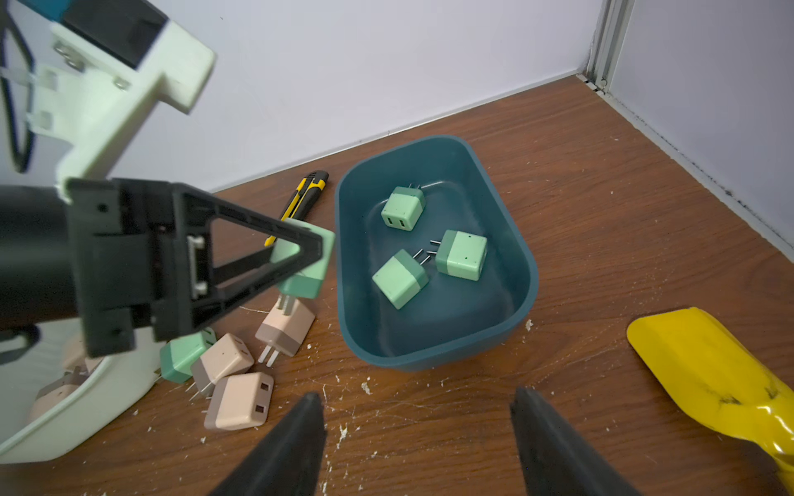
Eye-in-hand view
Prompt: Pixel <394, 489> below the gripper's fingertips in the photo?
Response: Yes.

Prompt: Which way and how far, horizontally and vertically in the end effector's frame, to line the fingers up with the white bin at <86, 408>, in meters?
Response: It's 0.32 meters left and 0.16 meters down.

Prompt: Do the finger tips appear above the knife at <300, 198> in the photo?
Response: No.

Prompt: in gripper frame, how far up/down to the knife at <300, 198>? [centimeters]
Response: For the arm to point straight at the knife at <300, 198>, its up/down shift in gripper coordinates is 5 centimeters down.

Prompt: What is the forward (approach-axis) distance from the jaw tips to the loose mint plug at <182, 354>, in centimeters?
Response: That'd be 16 centimeters.

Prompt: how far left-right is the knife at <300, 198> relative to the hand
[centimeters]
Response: Roughly 18 centimeters left for the knife at <300, 198>.

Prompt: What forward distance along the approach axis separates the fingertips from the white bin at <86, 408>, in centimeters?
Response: Looks like 11 centimeters.

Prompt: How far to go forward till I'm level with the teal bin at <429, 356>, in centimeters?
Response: 8 centimeters from the fingertips.

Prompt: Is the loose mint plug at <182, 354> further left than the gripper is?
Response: yes

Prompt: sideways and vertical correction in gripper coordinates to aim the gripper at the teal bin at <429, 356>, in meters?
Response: Move the gripper 0.01 meters right and 0.06 meters down.

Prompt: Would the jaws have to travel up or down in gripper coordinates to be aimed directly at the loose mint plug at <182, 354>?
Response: It's down in the gripper's frame.

